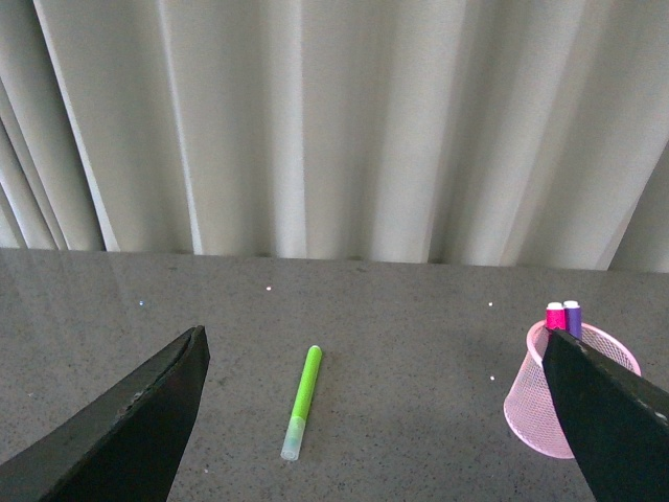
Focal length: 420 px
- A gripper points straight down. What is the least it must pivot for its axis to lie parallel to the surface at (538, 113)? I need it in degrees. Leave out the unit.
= 7
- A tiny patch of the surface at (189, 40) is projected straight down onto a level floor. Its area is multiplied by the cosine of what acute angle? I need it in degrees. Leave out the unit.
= 86
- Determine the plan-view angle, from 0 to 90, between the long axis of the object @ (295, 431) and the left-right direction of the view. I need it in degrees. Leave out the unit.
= 81
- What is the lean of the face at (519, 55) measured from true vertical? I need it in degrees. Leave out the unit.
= 6
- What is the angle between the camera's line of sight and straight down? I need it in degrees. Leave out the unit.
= 60
